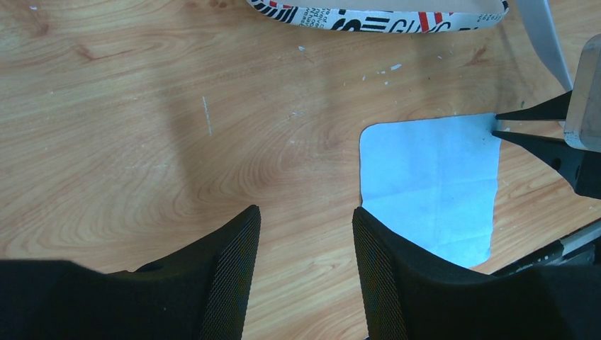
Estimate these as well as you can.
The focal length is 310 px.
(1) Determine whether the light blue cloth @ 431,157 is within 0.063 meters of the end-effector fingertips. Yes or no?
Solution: no
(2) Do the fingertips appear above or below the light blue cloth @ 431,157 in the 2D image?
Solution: below
